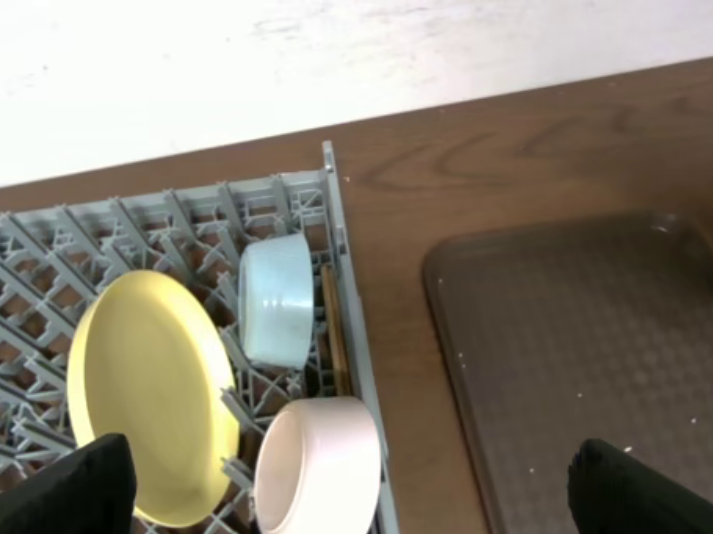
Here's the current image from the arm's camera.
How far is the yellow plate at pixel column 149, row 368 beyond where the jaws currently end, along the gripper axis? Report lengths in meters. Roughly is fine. Approx. 0.25 metres
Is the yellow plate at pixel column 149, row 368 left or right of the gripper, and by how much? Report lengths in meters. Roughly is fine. 0.16 metres to the left
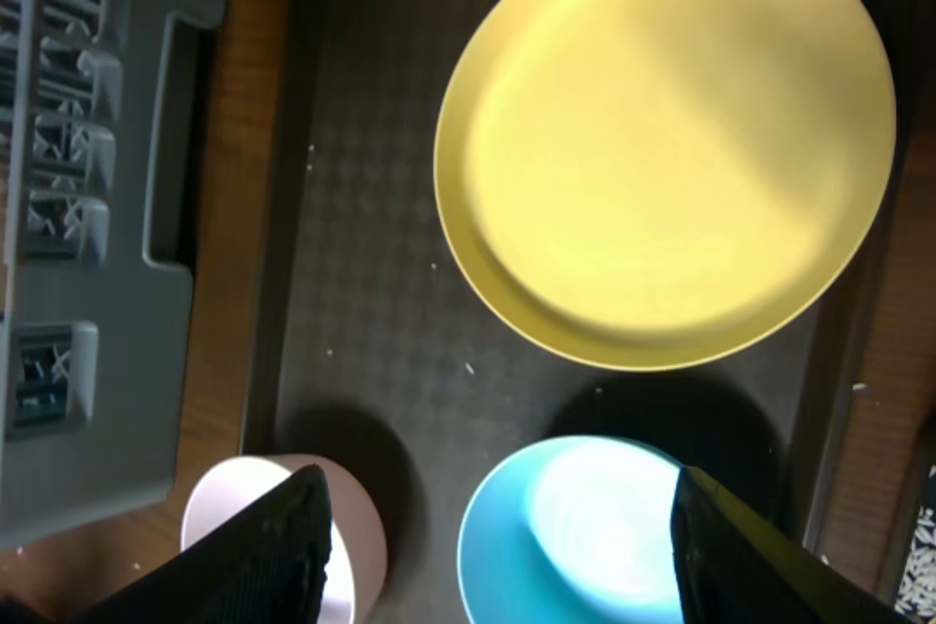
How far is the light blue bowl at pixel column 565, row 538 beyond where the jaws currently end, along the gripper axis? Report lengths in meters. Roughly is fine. Approx. 0.13 metres
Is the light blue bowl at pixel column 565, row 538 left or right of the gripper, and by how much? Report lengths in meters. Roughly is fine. 0.03 metres to the right
